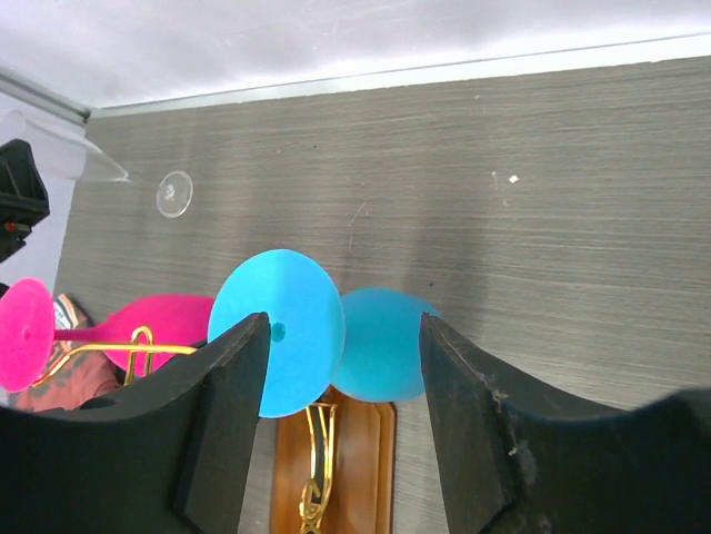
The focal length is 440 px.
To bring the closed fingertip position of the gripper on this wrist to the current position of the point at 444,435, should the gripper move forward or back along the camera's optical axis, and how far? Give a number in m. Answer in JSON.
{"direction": "back", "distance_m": 0.037}

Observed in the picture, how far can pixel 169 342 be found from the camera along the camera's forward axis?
361 mm

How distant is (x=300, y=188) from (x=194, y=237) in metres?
0.17

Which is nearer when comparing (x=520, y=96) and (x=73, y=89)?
(x=520, y=96)

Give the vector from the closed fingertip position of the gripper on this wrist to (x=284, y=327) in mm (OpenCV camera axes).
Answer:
(-27, 7, 50)

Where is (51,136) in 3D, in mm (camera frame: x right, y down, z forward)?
(-327, -149, 473)

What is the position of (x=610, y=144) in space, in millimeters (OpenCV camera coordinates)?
(230, -113, 381)

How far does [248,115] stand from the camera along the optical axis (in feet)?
1.90

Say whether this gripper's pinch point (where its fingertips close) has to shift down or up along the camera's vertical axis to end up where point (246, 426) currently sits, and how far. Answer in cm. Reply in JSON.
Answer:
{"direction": "down", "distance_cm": 2.4}

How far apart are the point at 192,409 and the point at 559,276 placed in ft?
1.23

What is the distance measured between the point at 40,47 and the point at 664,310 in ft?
2.55

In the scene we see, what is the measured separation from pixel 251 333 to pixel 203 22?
0.47 meters

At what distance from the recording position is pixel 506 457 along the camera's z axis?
0.07 metres

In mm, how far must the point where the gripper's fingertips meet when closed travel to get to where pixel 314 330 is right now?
43

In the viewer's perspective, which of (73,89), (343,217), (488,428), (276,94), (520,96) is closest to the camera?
(488,428)

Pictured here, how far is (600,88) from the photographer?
0.39 m

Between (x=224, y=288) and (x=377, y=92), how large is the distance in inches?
14.29

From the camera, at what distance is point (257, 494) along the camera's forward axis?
1.618ft

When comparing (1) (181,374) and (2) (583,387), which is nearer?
(1) (181,374)

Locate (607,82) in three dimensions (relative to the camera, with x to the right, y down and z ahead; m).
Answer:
(0.232, -0.170, 0.389)

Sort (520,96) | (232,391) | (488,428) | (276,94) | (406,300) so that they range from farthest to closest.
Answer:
(276,94)
(520,96)
(406,300)
(232,391)
(488,428)

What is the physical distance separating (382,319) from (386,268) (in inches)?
7.99

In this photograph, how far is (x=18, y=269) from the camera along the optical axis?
2.400ft

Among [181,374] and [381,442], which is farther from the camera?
[381,442]

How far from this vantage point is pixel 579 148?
15.44 inches

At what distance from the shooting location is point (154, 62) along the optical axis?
572 mm

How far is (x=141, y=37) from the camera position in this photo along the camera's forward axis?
1.697 ft
